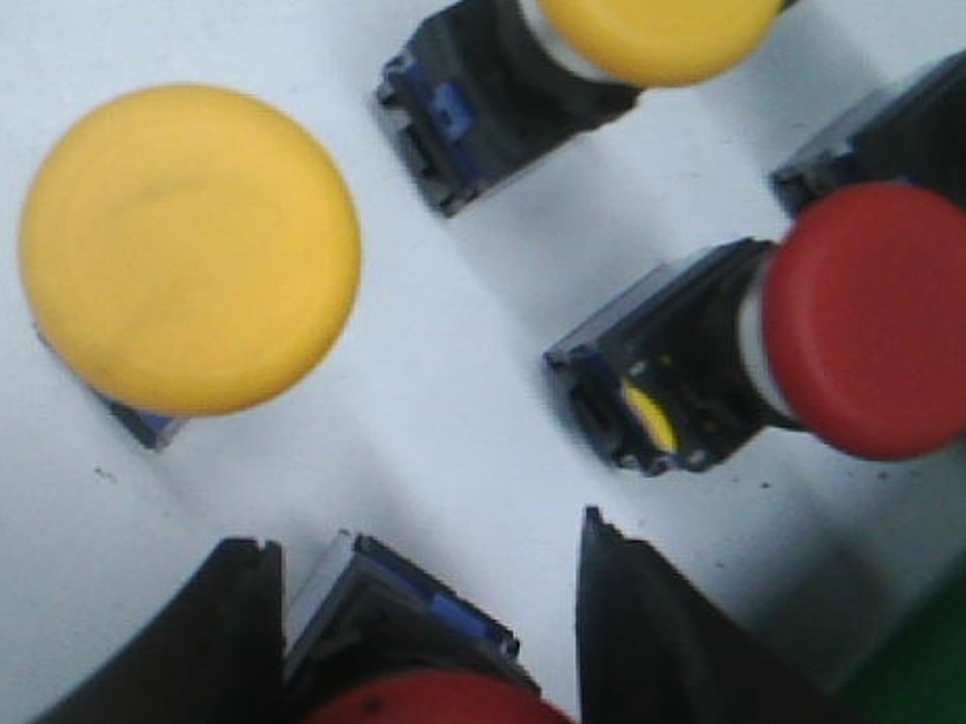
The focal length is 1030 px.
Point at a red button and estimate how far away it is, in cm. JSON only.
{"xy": [885, 303], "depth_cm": 14.1}
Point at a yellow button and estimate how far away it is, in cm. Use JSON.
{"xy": [188, 232], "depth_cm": 11.6}
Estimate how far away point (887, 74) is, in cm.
23.8
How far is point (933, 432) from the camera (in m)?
0.142
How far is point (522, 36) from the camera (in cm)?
14.9
